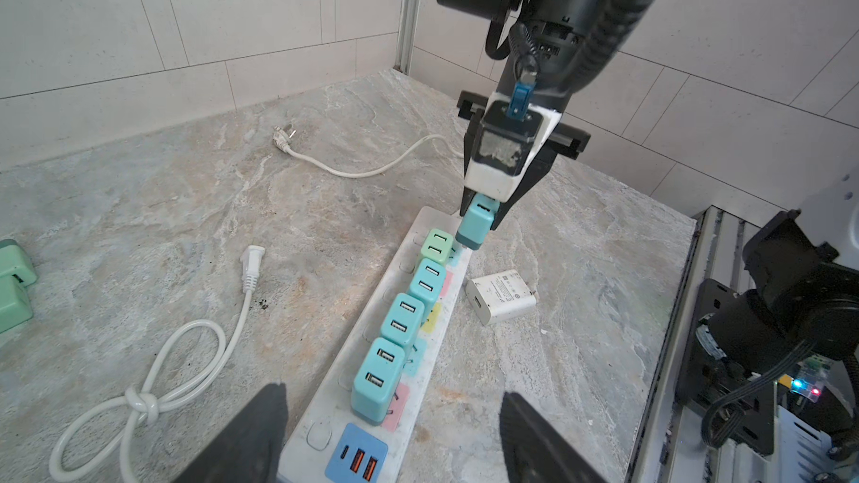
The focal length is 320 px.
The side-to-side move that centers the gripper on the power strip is 2.5 inches left.
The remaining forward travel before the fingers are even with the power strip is 3.0 inches.
